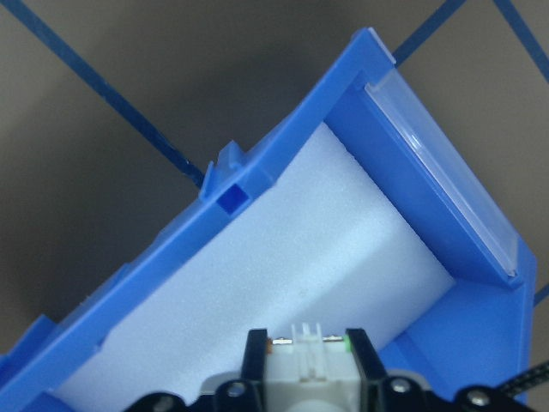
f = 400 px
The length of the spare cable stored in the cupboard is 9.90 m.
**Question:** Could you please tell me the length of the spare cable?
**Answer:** 9.90 m

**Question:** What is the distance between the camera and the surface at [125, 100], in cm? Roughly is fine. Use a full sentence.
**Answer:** The z-distance from the camera to the surface at [125, 100] is 26 centimetres.

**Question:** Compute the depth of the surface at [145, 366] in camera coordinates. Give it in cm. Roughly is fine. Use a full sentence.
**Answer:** The surface at [145, 366] appears at a camera distance of 29 centimetres.

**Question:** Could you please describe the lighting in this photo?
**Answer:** Rather dim, with soft shadows

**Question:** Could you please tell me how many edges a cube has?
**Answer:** A cube has twelve edges.

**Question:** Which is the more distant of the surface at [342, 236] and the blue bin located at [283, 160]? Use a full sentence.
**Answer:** For the surface at [342, 236] versus the blue bin located at [283, 160], the deeper object is the surface at [342, 236].

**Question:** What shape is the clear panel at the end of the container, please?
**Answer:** The clear panel is a long, narrow rectangle.

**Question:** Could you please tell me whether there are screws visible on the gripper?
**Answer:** Yes, there are screws visible on the gripper.

